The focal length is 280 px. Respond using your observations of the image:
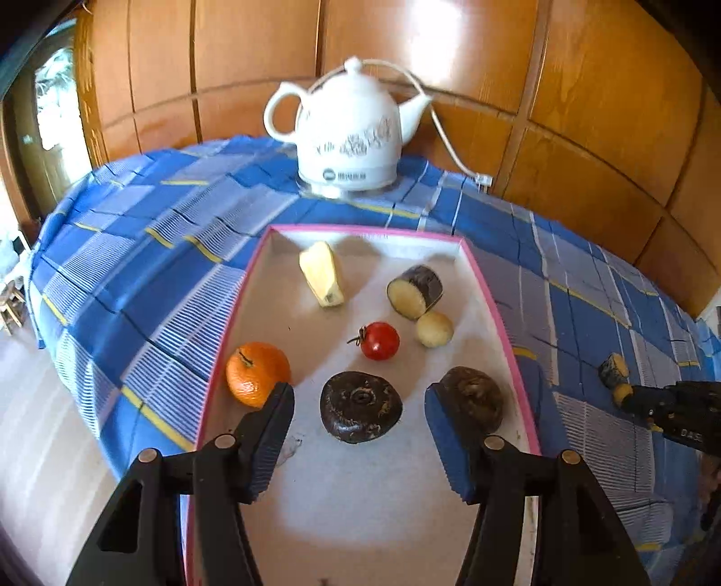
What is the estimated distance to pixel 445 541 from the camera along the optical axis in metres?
0.112

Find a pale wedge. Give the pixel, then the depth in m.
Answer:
(321, 273), 0.201 m

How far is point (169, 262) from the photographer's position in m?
0.222

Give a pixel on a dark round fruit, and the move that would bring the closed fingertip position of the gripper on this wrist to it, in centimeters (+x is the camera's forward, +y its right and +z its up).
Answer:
[362,411], offset (0.8, 0.2, -1.6)

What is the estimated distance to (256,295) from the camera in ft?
0.677

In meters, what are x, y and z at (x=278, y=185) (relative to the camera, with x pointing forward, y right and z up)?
(0.363, -0.116, 0.190)

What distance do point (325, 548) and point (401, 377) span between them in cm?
12.1

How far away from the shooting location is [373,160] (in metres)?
0.313

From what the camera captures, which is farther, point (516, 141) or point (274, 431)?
point (516, 141)

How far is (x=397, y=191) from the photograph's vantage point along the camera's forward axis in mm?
372

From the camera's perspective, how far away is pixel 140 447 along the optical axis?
0.430 ft

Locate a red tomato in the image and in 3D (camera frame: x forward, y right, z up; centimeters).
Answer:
(380,341), at (17.6, 1.4, -1.7)

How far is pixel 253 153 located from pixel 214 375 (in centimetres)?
52.2

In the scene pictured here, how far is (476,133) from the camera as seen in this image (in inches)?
15.00

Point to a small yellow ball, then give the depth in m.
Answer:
[434,329], 0.186 m

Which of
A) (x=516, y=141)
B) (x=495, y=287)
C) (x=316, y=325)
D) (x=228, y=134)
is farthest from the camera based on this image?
(x=228, y=134)

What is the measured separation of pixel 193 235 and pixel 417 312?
0.244 metres

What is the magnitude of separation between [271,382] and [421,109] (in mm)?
376

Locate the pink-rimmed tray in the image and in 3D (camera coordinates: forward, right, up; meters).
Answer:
(470, 308), at (0.223, 0.096, 0.005)

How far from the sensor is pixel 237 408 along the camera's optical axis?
156mm

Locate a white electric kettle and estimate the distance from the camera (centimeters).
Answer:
(350, 144), 29.1 centimeters

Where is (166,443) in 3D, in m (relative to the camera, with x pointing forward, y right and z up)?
(0.134, -0.125, -0.084)
